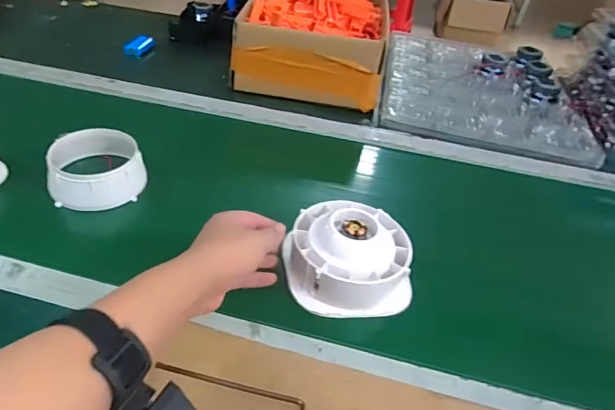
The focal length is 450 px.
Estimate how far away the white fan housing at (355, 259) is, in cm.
50.3
